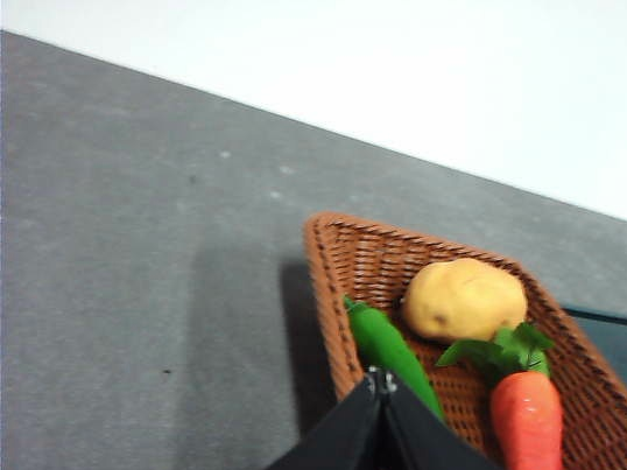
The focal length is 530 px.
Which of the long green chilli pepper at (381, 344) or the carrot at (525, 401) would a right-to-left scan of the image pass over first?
The carrot.
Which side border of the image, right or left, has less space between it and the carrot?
Right.
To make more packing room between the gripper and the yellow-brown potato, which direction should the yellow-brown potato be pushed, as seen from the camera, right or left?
Right.
